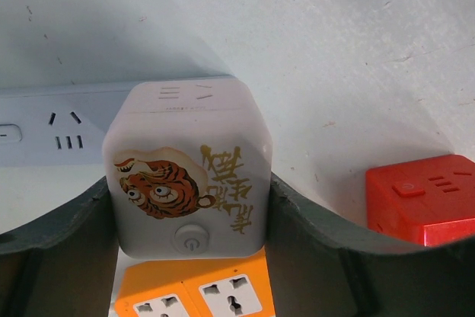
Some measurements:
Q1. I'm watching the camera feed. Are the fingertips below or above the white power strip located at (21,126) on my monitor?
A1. below

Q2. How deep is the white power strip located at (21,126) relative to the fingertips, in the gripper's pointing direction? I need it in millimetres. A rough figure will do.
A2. 40 millimetres

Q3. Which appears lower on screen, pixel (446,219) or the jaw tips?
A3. pixel (446,219)

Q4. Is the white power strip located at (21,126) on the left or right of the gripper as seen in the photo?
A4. left

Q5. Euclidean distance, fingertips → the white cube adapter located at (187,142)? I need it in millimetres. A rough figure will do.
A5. 49 millimetres

